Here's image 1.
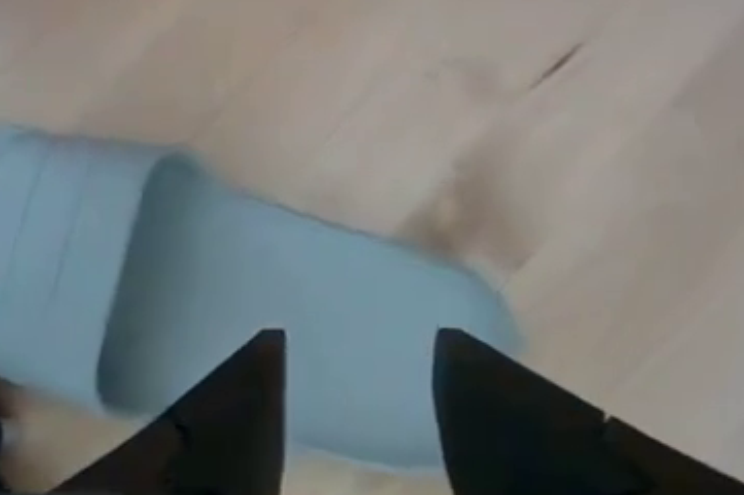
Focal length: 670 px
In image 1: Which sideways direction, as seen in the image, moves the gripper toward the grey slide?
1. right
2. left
2
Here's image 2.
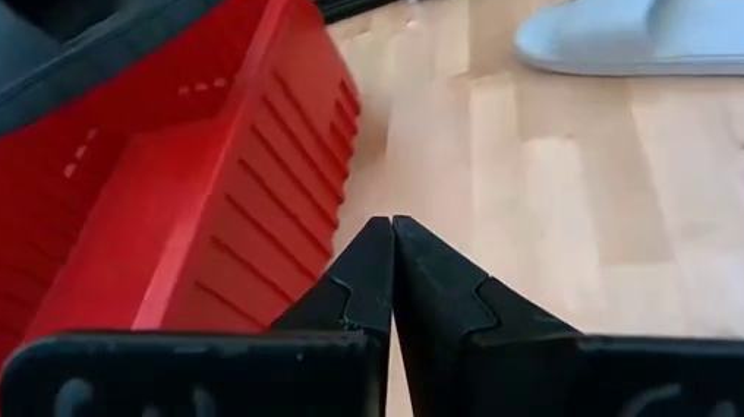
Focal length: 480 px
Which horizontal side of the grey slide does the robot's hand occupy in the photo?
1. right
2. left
2
